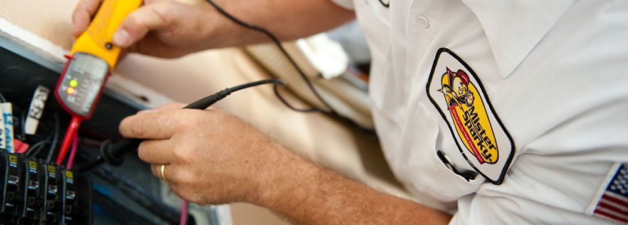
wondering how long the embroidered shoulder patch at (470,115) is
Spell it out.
Five inches
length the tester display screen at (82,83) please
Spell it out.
Two inches
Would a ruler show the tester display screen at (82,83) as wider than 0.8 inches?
Yes
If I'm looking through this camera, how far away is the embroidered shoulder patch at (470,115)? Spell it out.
Twenty inches
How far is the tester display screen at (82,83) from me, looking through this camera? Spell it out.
Twenty-one inches
